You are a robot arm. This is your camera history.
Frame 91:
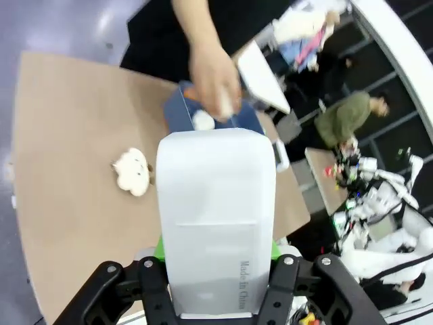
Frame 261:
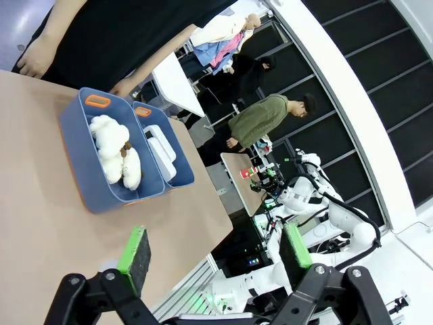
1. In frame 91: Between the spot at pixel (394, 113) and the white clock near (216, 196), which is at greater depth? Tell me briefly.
The spot at pixel (394, 113).
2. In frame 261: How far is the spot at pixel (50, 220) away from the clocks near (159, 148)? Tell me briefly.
Around 385 mm, point to point.
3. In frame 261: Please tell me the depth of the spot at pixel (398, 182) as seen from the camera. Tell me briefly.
About 3381 mm.
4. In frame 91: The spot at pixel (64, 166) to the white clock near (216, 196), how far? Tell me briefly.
424 mm
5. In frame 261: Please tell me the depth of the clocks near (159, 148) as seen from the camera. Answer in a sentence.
I'd say 695 mm.
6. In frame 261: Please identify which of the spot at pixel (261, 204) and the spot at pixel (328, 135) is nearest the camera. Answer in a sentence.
The spot at pixel (261, 204) is closer.
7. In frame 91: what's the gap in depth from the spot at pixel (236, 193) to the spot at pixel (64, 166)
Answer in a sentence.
My estimate is 312 mm.
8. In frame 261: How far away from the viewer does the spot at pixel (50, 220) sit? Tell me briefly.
Maybe 369 mm.
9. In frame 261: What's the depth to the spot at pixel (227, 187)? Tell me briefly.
2218 mm or so.
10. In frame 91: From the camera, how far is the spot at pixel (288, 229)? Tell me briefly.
942 mm or so.
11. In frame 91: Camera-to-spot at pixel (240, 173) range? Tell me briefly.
Around 93 mm.
